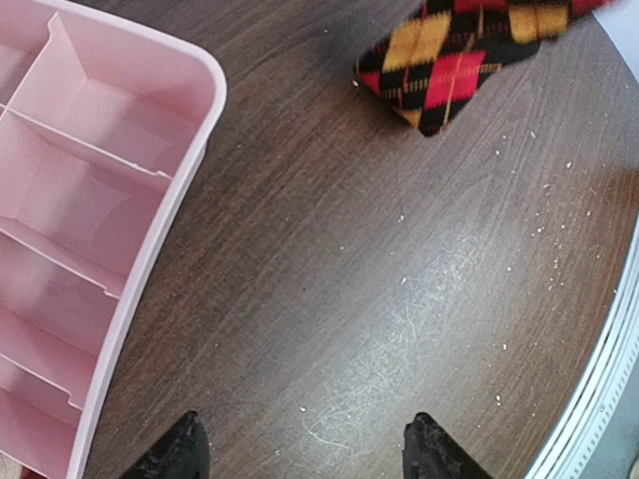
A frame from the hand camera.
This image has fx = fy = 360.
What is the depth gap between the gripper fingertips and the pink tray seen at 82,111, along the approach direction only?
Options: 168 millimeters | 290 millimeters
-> 168 millimeters
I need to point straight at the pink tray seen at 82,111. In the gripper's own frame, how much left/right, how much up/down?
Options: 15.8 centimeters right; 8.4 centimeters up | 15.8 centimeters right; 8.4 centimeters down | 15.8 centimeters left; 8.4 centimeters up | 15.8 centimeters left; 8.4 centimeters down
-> 15.8 centimeters left; 8.4 centimeters up
